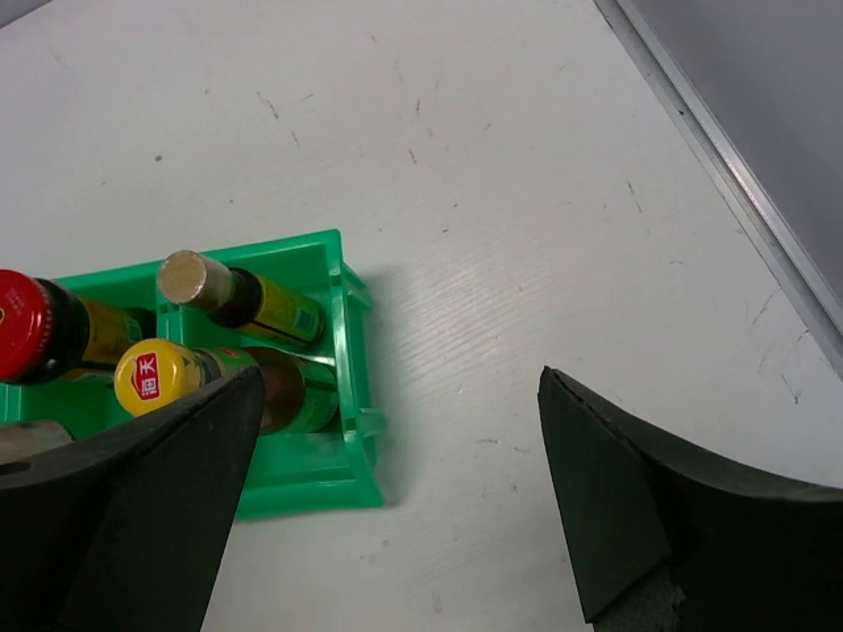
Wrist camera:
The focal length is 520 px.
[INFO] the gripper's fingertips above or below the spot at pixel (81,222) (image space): below
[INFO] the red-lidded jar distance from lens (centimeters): 30
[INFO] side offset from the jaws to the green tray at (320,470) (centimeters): 7 to the left
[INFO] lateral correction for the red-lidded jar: left
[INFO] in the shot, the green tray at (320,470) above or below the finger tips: below
